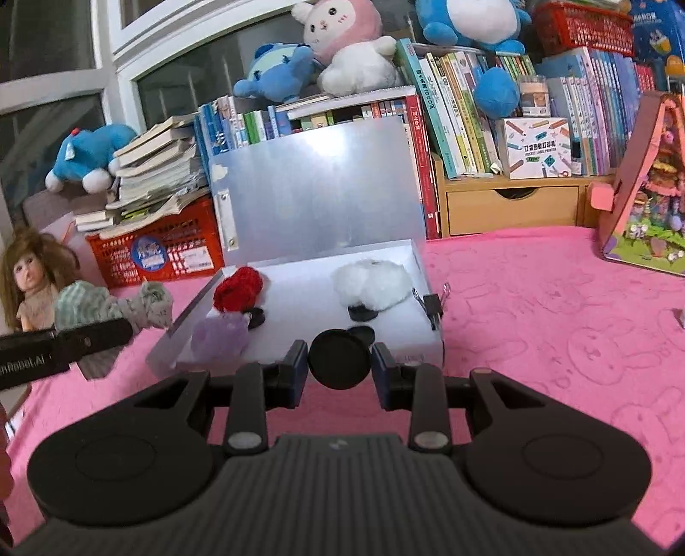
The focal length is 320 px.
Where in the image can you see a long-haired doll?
(27, 280)

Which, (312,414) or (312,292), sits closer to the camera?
(312,414)

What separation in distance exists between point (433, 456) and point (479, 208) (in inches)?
18.41

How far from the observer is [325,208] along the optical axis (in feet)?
1.570

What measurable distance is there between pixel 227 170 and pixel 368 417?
1.379ft

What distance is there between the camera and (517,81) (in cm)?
37.6

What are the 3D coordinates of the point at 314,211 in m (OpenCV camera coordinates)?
(-0.039, -0.093, 0.480)

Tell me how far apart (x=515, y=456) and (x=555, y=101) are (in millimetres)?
547

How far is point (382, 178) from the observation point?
0.461m

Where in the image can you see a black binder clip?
(433,304)

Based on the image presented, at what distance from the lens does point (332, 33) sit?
1.461 feet

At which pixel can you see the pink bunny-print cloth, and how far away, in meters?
[535,325], 0.275 meters

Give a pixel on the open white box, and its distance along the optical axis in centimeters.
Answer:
(422,274), 34.4 centimeters

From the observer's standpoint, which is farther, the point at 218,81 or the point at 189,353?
the point at 218,81

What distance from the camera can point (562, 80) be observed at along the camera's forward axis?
344 millimetres

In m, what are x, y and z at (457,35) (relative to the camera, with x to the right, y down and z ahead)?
(0.195, -0.392, 0.392)

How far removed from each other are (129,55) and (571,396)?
43.17 inches

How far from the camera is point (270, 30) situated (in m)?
0.562

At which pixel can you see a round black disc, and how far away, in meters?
(339, 364), 0.130 meters

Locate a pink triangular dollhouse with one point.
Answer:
(647,201)

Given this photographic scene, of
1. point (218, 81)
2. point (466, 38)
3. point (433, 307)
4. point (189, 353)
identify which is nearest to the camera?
point (433, 307)

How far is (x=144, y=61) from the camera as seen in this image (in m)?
0.593

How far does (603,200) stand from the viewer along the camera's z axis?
1.092 ft
